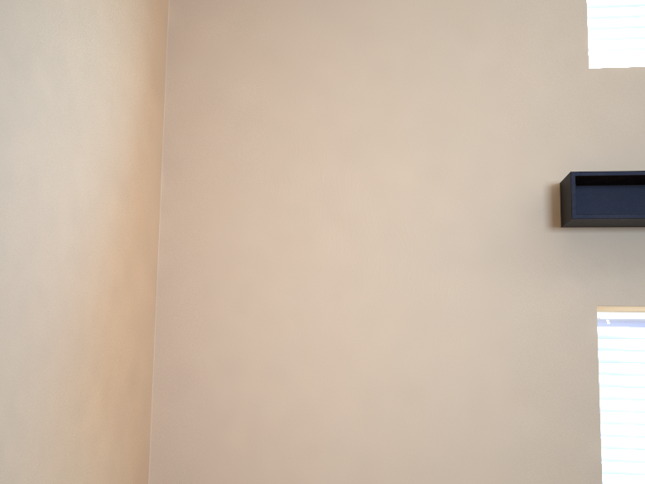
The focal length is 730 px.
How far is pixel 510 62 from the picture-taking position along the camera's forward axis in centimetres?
365

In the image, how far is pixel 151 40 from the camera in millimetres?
3571

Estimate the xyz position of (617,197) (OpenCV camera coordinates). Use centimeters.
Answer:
(136, -20, 346)

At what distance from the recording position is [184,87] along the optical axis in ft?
12.4

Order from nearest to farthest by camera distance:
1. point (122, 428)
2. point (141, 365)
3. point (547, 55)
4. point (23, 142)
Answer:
point (23, 142), point (122, 428), point (141, 365), point (547, 55)

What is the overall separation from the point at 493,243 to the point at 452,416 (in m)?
0.83

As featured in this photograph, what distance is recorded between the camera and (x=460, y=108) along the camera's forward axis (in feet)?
11.9

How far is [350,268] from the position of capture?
3.54m

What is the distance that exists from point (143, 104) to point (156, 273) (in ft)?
2.68

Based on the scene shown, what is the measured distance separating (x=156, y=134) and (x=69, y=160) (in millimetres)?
1031

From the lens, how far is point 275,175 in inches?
144

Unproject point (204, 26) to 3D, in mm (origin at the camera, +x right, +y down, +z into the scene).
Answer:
(-608, -1107, 3817)

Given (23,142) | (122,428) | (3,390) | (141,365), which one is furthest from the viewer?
(141,365)

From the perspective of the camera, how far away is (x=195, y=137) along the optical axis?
3.72 m

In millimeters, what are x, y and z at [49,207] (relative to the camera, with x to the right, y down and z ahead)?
(-922, -116, 2451)

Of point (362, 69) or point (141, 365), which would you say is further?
point (362, 69)

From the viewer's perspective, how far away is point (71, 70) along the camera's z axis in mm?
2645

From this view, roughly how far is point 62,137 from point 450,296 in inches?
73.9

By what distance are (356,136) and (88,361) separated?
1696 millimetres

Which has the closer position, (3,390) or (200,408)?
(3,390)

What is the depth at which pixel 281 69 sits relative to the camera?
3.74m

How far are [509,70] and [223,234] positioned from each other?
5.28 feet

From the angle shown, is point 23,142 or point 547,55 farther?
point 547,55
